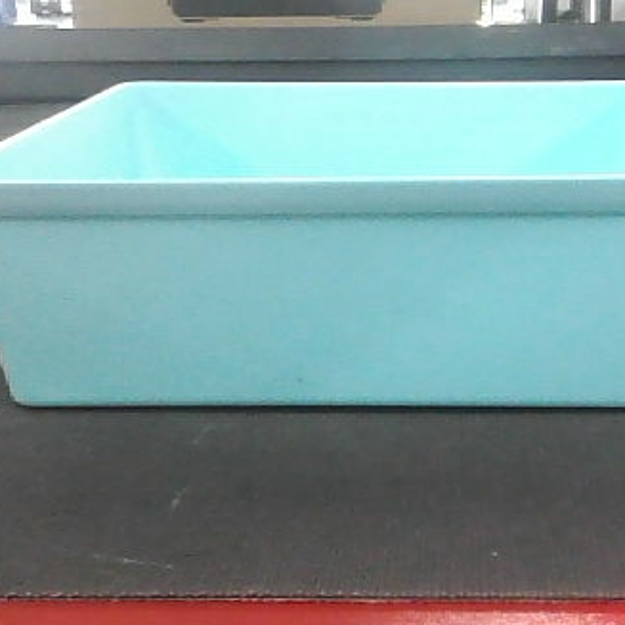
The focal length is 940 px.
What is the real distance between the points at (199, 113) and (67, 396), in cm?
24.4
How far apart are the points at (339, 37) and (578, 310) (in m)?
0.817
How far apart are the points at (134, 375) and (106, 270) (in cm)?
4.6
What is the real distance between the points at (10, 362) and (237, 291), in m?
0.103
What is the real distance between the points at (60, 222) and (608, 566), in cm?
23.8
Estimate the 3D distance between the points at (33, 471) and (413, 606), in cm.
16.7
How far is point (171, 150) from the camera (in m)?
0.582
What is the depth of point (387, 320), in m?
0.379
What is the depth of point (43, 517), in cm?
33.1
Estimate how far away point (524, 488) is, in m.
0.342
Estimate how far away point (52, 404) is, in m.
0.397
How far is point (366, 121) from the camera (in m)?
0.572
